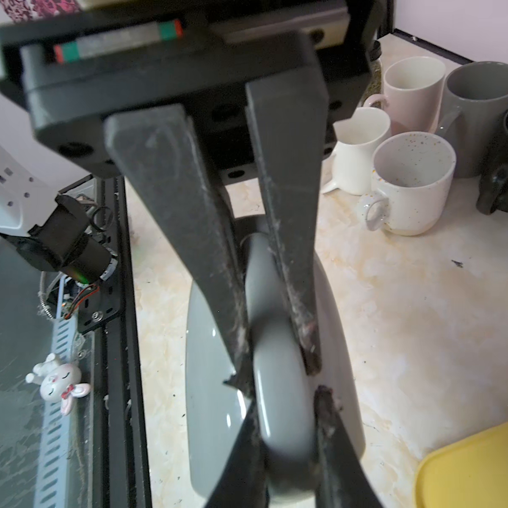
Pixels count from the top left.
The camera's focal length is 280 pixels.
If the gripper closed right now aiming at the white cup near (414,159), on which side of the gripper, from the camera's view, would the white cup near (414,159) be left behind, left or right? Right.
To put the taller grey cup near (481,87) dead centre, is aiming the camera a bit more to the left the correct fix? No.
